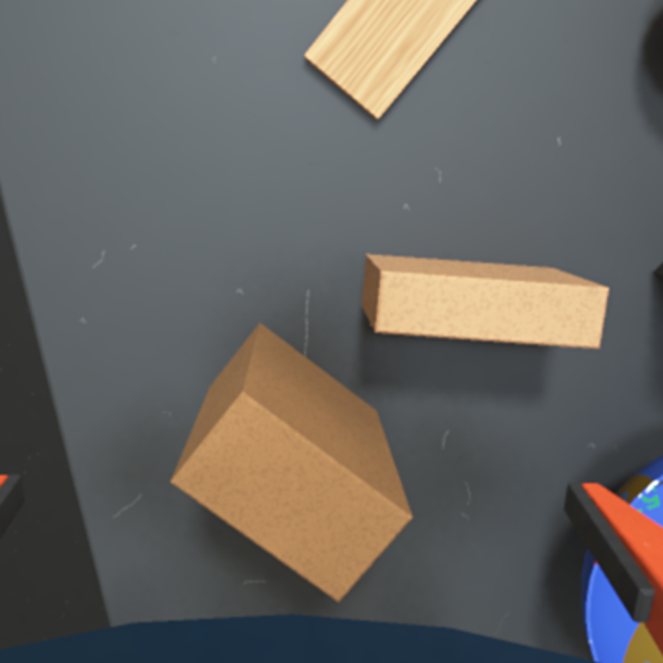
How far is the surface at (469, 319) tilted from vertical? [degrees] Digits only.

90

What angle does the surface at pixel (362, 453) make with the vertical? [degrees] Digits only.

0

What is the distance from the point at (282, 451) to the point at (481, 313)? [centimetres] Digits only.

7

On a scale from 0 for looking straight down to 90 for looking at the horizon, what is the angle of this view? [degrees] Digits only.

14

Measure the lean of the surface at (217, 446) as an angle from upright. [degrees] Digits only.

89

